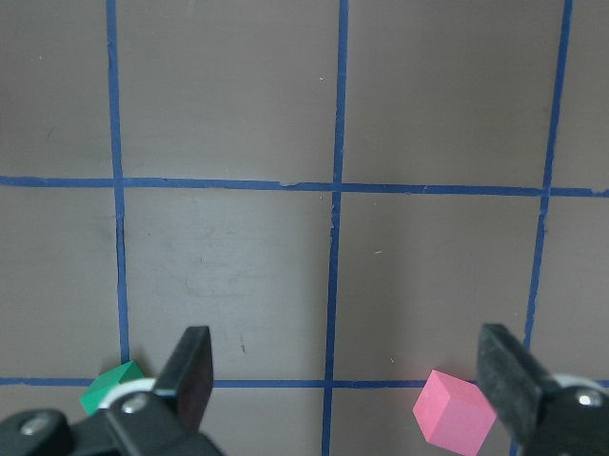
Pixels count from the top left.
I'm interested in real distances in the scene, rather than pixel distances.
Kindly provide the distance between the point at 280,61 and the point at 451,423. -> The real-world distance between the point at 280,61 and the point at 451,423 is approximately 0.43 m.
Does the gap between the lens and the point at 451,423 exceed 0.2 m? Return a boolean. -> True
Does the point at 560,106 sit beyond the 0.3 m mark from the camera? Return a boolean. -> True
